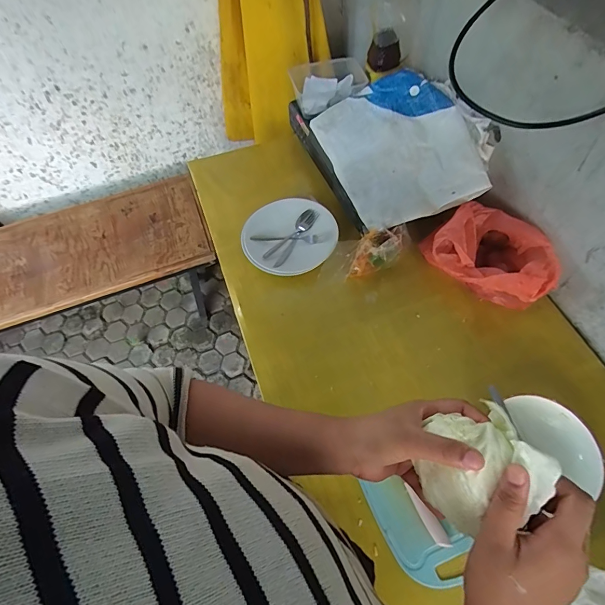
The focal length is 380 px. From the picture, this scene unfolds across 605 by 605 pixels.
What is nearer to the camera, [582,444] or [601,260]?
[582,444]

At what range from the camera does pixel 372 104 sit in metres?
0.845

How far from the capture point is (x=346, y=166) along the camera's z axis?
2.637 ft

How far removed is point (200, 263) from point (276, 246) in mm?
449

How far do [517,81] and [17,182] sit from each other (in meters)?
1.437

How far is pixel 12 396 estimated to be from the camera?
20.8 cm

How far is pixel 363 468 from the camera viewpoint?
351 millimetres

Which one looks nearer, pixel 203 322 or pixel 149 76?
pixel 149 76

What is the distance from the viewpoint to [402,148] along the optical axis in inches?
31.55

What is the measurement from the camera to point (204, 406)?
38.8 centimetres

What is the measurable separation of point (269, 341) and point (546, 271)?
0.520 metres

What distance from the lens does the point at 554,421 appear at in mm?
595

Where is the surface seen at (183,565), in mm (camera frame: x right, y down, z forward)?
(-59, 130, 190)

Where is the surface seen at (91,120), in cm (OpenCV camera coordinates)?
(-64.6, -55.7, 117.2)

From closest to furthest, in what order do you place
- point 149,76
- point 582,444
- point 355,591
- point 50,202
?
point 355,591
point 582,444
point 149,76
point 50,202

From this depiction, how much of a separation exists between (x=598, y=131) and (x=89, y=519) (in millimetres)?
749

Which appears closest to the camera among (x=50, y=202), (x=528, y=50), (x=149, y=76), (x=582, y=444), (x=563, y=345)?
(x=582, y=444)

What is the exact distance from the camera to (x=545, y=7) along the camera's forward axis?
0.589 metres

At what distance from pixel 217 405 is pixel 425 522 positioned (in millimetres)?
399

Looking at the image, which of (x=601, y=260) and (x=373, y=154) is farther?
(x=373, y=154)

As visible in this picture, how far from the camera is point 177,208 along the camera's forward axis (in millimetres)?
1253

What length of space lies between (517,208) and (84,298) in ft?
3.805

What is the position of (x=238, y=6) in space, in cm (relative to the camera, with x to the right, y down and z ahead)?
(-16.4, -76.2, 98.7)
